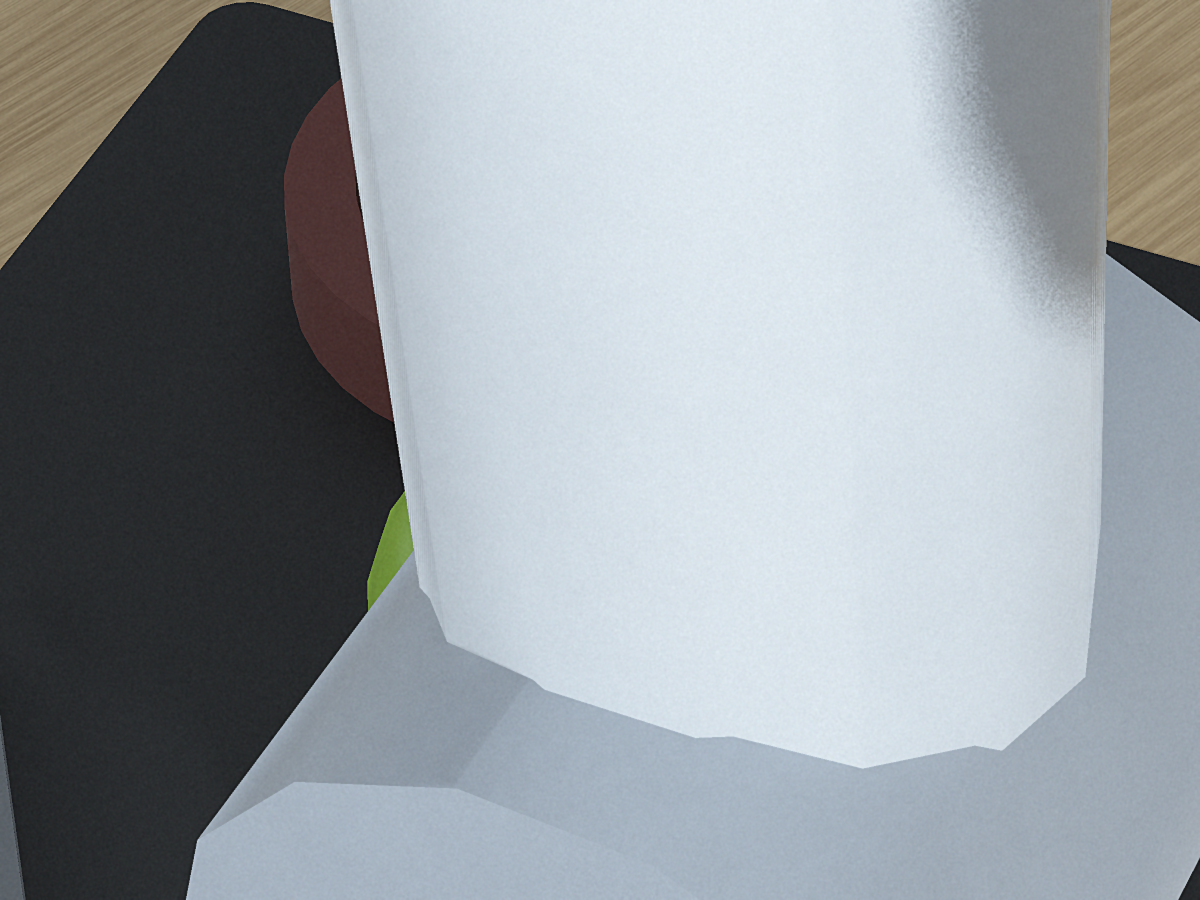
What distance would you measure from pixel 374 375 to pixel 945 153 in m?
0.352

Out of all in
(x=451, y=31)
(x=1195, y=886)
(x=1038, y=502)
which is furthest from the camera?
(x=1195, y=886)

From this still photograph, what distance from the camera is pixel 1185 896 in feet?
2.118

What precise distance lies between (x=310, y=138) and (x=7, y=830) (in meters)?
0.168

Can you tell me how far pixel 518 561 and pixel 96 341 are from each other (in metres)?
0.336

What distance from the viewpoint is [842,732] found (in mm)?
425

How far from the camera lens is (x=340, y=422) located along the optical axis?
725mm

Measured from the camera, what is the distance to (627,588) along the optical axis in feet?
1.353

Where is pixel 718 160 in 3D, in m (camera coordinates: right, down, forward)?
(0.011, -0.028, 0.369)

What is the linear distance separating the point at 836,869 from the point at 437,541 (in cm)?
5.8

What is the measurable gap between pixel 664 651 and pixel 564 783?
1.8cm

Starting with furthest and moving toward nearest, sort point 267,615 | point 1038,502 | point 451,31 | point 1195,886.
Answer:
1. point 267,615
2. point 1195,886
3. point 1038,502
4. point 451,31

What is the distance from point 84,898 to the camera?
647mm

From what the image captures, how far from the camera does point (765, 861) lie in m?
0.418

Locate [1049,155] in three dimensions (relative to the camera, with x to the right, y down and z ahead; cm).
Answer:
(4.5, -3.0, 39.0)

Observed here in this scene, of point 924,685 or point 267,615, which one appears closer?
point 924,685

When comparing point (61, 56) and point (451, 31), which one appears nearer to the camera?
point (451, 31)

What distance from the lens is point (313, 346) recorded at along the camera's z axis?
2.417 ft

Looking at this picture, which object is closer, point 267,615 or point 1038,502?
point 1038,502

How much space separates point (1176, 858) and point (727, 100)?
0.147m

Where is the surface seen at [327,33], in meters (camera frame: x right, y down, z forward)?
(-0.057, -0.087, 0.805)

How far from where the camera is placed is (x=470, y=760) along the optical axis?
0.423m

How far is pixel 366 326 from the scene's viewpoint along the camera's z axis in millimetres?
712
